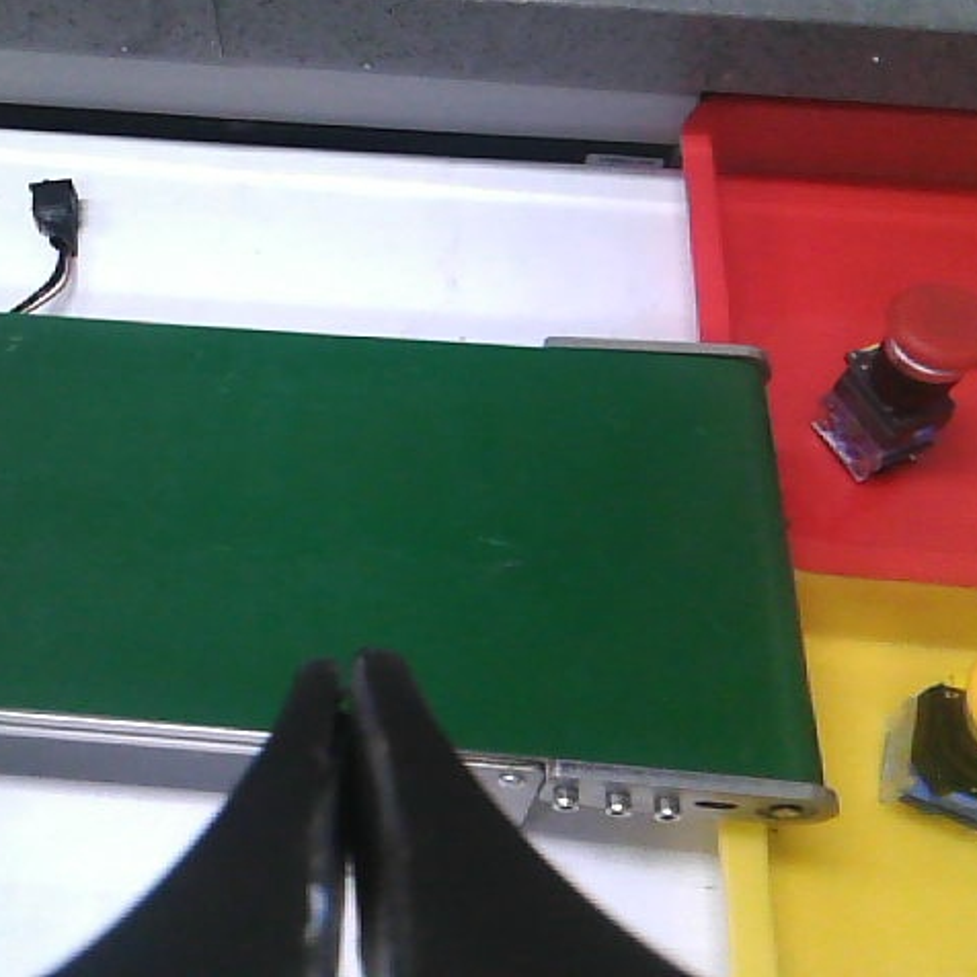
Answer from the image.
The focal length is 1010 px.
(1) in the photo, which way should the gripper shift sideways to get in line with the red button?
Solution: right
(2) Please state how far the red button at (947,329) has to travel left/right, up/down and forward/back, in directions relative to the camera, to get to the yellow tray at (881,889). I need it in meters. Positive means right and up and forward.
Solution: (-0.035, -0.182, -0.025)
